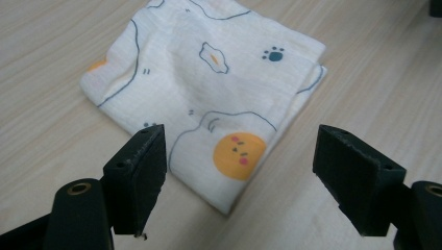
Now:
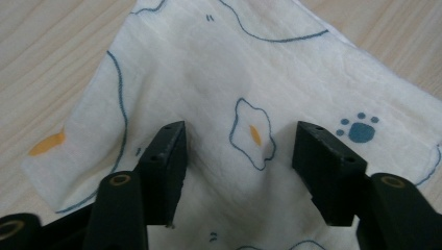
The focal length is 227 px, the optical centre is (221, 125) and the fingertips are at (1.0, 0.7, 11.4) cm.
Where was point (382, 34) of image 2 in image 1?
[291, 15]
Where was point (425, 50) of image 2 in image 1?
[317, 21]
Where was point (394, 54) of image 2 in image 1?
[299, 23]
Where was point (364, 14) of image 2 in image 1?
[281, 6]
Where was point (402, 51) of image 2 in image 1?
[304, 22]
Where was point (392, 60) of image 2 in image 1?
[298, 26]
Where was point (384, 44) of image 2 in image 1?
[293, 19]
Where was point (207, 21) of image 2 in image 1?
[186, 12]
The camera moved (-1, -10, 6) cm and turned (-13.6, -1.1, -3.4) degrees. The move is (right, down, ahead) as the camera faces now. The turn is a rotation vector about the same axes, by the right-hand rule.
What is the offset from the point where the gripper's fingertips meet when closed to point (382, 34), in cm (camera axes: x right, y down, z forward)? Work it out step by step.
Match in image 1: (291, 15)
Lens distortion: small
Without the rotation = (291, 15) rotated by (13.6, 1.1, 3.4) degrees = (317, -57)
Parallax in y = -57 - 34 = -91 px
Pixels from centre = -57 - 125 = -182 px
Depth = (focal length * move down - pixels from centre * move ahead) / parallax = (227 * (-10) - (-182) * 6) / (-91) = (-2270 - (-1092)) / (-91) = -1178 / (-91) = 12.9 cm
Right of the camera = (x - centre x) * depth / focal length = (382 - 221) * 12.9 / 227 = 9.1 cm
Down from the camera = (y - centre y) * depth / focal length = (34 - 125) * 12.9 / 227 = -5.2 cm
Offset = (right, down, depth) - fingertips = (9.1, -5.2, 12.9) - (1.0, 0.7, 11.4) = (8.1, -5.9, 1.5) cm
Between the fingers? no
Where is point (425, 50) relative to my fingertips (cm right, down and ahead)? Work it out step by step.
Match in image 1: (317, 21)
Lens distortion: small
Without the rotation = (317, 21) rotated by (13.6, 1.1, 3.4) degrees = (346, -48)
Parallax in y = -48 - 50 = -98 px
Pixels from centre = -48 - 125 = -173 px
Depth = (focal length * move down - pixels from centre * move ahead) / parallax = (227 * (-10) - (-173) * 6) / (-98) = (-2270 - (-1038)) / (-98) = -1232 / (-98) = 12.6 cm
Right of the camera: about 11.5 cm
Down from the camera: about -4.2 cm
Offset = (right, down, depth) - fingertips = (11.5, -4.2, 12.6) - (1.0, 0.7, 11.4) = (10.5, -4.9, 1.2) cm
Between the fingers? no
